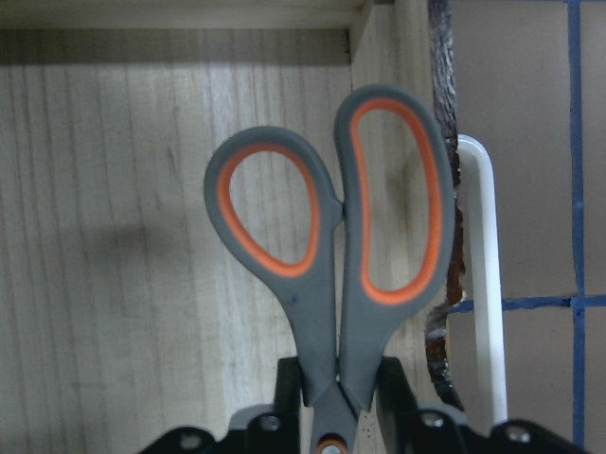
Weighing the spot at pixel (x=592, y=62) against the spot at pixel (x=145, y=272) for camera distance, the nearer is the spot at pixel (x=145, y=272).
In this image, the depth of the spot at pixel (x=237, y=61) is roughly 21 centimetres.
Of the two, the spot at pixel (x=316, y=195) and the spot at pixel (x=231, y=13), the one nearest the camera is the spot at pixel (x=316, y=195).
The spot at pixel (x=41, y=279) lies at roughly 20 centimetres from the camera.
